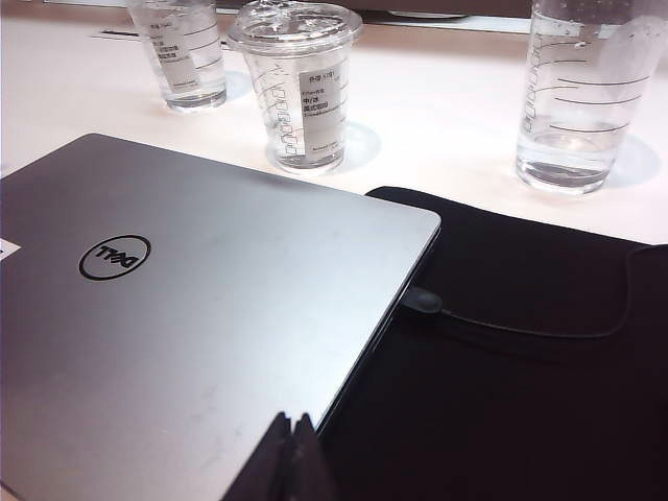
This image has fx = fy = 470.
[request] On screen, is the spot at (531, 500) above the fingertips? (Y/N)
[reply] N.
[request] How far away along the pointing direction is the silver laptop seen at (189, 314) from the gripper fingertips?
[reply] About 121 mm, forward only.
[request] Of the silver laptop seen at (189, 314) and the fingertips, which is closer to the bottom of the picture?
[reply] The fingertips are closer to the bottom edge than the silver laptop seen at (189, 314).
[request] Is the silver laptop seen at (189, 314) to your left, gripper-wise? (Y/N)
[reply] Y
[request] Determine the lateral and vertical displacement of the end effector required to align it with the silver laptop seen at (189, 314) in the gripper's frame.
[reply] It's 68 mm to the left and 70 mm down.
